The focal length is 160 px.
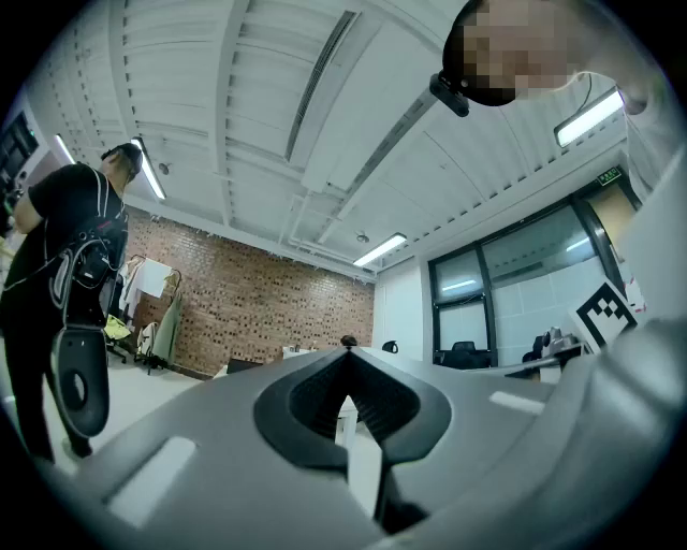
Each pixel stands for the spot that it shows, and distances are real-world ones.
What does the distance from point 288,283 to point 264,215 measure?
1.284 metres

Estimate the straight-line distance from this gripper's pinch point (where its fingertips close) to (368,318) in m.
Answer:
3.538

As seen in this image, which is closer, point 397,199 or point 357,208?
point 397,199

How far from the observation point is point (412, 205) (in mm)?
2059

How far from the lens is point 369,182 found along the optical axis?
1.644 m

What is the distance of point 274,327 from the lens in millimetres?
2524

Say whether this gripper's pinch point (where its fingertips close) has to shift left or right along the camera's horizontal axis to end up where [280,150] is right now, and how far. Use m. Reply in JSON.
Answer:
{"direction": "left", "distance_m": 0.728}

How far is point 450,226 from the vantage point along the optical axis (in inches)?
87.61

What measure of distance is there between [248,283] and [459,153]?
343.8cm

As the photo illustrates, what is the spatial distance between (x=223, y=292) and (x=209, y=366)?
1.210 metres

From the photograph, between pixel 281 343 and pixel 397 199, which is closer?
pixel 397 199

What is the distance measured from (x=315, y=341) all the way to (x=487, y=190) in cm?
352.4

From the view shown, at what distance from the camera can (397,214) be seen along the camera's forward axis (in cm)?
225.5

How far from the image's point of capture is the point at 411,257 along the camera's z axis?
2.961m

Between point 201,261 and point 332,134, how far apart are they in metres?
2.763

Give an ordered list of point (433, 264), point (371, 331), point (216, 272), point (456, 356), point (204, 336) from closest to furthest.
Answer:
point (456, 356) → point (204, 336) → point (216, 272) → point (433, 264) → point (371, 331)

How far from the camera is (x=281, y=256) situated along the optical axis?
2.967 metres

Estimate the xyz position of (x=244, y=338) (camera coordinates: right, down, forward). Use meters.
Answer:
(-1.615, 1.081, 2.241)

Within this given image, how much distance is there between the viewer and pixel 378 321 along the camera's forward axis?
3.315m

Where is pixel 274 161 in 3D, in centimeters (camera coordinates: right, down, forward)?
(-83.6, -129.9, 160.9)

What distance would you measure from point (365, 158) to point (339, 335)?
2.882m

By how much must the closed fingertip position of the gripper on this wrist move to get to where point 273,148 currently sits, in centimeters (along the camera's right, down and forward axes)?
(-81.3, -143.0, 136.1)

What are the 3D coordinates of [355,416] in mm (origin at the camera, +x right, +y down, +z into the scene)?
(59, 803, 720)

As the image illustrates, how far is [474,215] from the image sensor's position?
74.05 inches

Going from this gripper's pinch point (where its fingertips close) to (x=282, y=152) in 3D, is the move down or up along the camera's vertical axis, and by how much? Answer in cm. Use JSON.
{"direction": "up", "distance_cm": 139.8}

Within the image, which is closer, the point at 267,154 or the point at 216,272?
the point at 267,154

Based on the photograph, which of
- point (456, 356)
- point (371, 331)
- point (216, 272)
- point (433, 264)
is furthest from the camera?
point (371, 331)
